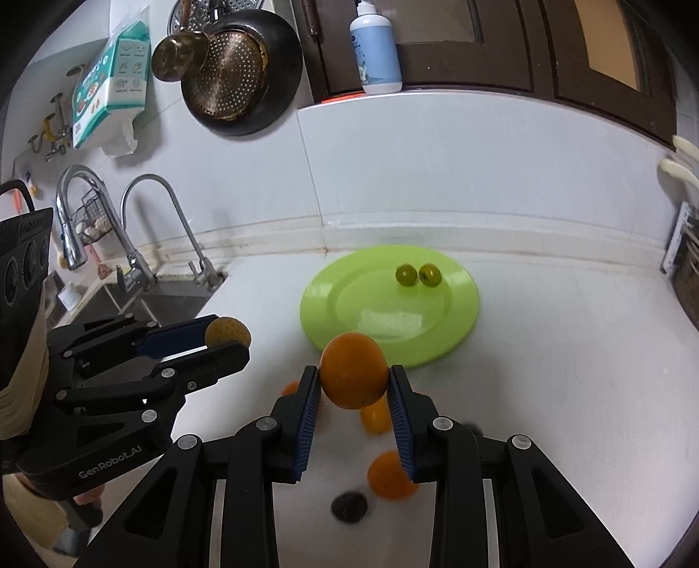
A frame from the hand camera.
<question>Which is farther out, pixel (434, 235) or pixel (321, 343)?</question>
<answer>pixel (434, 235)</answer>
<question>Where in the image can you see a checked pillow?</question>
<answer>checked pillow not found</answer>
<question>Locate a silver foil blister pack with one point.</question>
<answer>not in this picture</answer>
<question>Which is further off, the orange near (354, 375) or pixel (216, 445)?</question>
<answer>the orange near (354, 375)</answer>
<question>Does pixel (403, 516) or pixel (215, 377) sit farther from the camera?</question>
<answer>pixel (403, 516)</answer>
